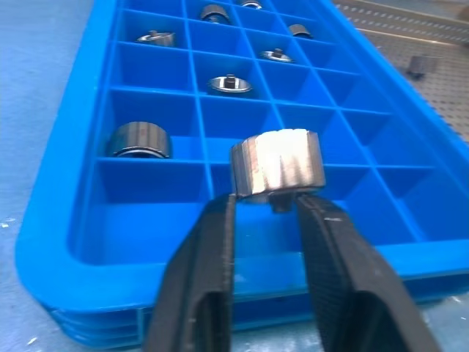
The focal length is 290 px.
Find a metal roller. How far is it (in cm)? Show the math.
Pixel: (278, 163)
Edges: (231, 178), (322, 163)
Apparent size = √((322 − 231)² + (178 − 163)²) = 92 px
Actual size ≈ 3.2 cm
Distance = focal length × actual size ÷ apparent size = 290 × 3.2 ÷ 92 = 10.1 cm
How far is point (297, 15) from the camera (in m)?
0.33
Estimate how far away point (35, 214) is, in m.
0.08
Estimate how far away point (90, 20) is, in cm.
16.7
